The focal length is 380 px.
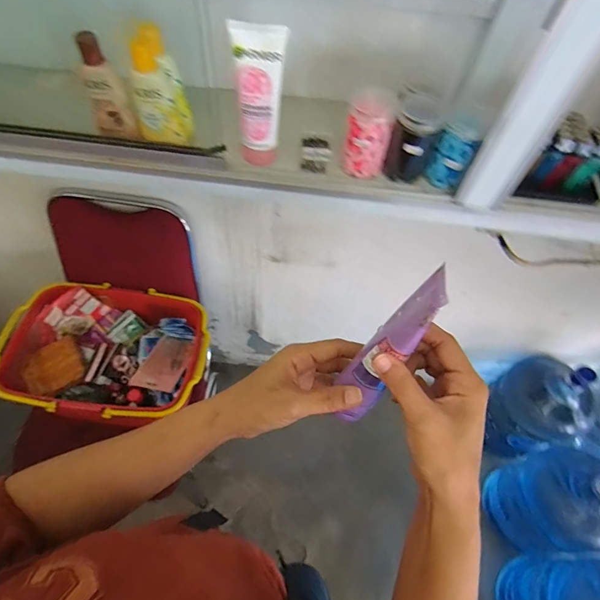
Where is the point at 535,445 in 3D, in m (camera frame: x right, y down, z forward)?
(0.793, 0.492, 1.307)

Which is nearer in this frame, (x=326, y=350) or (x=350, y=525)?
(x=326, y=350)

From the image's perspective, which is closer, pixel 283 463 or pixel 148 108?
pixel 148 108

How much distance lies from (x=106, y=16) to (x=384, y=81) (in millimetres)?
416

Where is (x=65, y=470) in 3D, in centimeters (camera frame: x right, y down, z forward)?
(-19.4, 14.2, 31.2)

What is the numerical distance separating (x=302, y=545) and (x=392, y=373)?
1.235 metres

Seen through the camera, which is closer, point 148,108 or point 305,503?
point 148,108

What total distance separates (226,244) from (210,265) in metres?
0.120

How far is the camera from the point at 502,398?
135.3 centimetres

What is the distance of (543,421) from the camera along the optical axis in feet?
4.148

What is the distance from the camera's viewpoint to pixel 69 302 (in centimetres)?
91.3

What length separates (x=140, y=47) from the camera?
0.409 metres

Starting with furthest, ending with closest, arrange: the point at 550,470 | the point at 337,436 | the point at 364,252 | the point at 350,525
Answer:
the point at 337,436 → the point at 350,525 → the point at 550,470 → the point at 364,252

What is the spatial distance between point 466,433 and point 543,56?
0.335 metres

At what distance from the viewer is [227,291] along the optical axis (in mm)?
1152

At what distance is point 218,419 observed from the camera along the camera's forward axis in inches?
12.57

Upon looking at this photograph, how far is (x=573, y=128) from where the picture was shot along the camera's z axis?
46.0cm

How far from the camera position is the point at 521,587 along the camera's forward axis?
1.124m

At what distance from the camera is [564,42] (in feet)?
1.111

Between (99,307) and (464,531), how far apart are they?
92.6cm

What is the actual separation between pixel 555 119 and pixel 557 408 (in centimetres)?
113.0

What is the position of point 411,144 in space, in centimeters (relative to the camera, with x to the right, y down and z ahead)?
(13.2, -18.4, 46.1)

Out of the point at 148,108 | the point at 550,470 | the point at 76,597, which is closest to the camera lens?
the point at 76,597
